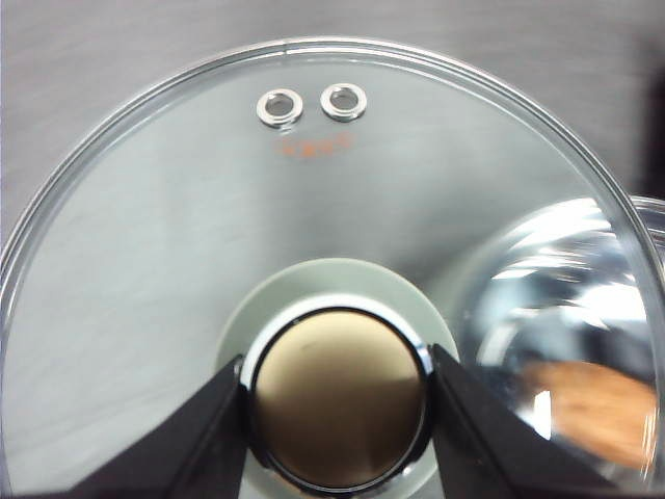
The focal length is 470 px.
If you measured straight from the point at (315, 251) to the point at (316, 372) with a ruler, what would you get, in inches? Round it. Say it as you would aloud.
Answer:
Twelve inches
If you measured straight from the point at (184, 395) to the point at (344, 43) with a ruler, what would you get, in inches? Round it. Say it as you would aloud.
Answer:
Thirteen inches
If you measured straight from the point at (289, 477) to the point at (425, 47) with a ruler, what would you get, in inches? Round it. Say it as you would aloud.
Answer:
Eighteen inches
